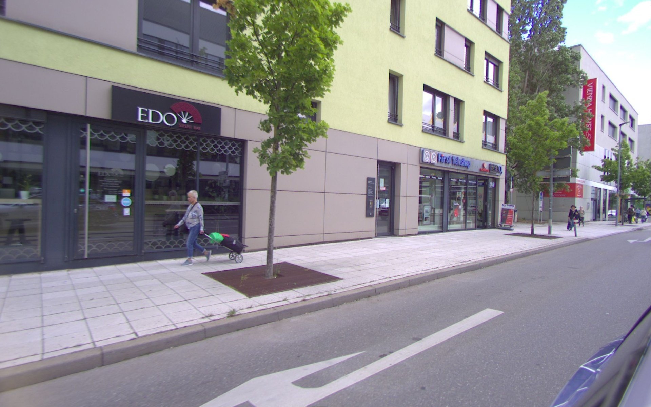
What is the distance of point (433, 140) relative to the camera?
14373 millimetres

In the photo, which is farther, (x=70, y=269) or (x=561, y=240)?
(x=561, y=240)

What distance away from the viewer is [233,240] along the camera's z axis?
7587 mm

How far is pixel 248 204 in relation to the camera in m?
8.89

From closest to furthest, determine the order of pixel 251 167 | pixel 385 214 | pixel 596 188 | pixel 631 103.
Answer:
pixel 251 167
pixel 385 214
pixel 596 188
pixel 631 103

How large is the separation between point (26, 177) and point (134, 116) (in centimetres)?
218

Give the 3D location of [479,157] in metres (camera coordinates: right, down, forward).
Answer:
(8.00, -2.07, 17.04)

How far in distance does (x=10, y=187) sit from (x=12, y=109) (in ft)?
14.1

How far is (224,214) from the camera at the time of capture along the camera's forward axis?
9.84 m

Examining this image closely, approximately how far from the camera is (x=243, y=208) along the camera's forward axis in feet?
29.4

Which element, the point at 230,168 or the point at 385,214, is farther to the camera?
the point at 385,214

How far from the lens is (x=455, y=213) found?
16.1 m

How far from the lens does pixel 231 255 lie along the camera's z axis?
7.93 meters

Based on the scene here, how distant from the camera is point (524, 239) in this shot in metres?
13.3

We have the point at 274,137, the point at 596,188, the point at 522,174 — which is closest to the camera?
the point at 274,137

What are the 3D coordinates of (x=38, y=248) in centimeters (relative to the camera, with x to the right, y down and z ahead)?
(-532, 88, 633)

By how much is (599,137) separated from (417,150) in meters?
30.8

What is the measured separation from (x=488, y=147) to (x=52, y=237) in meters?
18.2

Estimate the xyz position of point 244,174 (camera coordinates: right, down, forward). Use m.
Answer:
(-2.04, -0.65, 8.93)

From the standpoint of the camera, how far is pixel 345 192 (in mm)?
11154

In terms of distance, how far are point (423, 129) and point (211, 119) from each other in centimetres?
909

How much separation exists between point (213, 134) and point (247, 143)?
0.94m

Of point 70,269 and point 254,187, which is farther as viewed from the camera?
point 254,187
